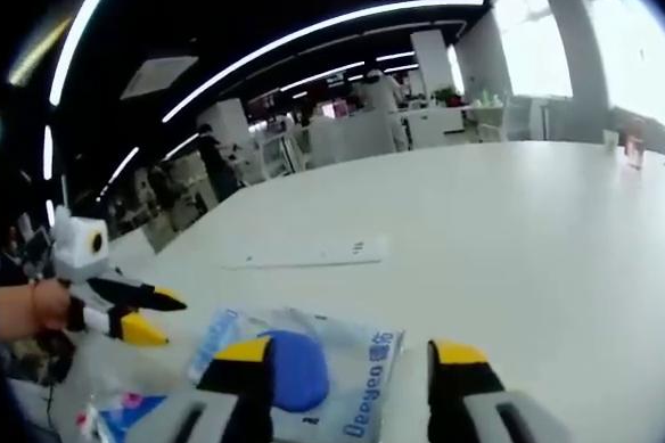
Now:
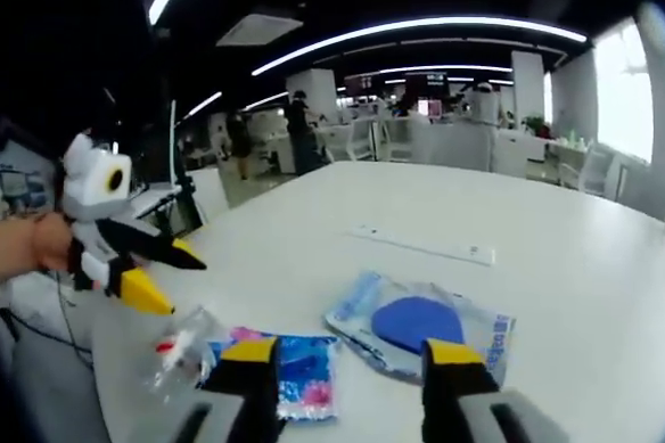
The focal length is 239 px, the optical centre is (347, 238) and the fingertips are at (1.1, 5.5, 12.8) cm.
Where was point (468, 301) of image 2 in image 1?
[335, 323]
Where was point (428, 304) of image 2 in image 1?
[286, 338]
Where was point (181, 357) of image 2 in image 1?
[93, 426]
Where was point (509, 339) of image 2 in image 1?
[391, 371]
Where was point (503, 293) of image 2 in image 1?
[393, 293]
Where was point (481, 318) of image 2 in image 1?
[352, 344]
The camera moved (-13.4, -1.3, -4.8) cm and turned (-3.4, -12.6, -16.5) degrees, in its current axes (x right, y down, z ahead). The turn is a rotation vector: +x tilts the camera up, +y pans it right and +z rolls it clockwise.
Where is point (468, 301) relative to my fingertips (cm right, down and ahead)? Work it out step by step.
In image 1: (335, 323)
Lens distortion: too large to triangulate
Depth ≈ 26.1 cm
Right of the camera ≈ 14.9 cm
Down from the camera ≈ 7.8 cm
Offset = (right, down, depth) - fingertips = (14.9, 7.8, 26.1) - (1.1, 5.5, 12.8) = (13.8, 2.3, 13.3) cm
Between the fingers? no
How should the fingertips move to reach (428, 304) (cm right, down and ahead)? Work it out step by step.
In image 1: (286, 338)
Lens distortion: too large to triangulate
Depth ≈ 27.2 cm
Right of the camera ≈ 9.9 cm
Down from the camera ≈ 8.1 cm
Offset = (right, down, depth) - fingertips = (9.9, 8.1, 27.2) - (1.1, 5.5, 12.8) = (8.8, 2.6, 14.4) cm
Between the fingers? no
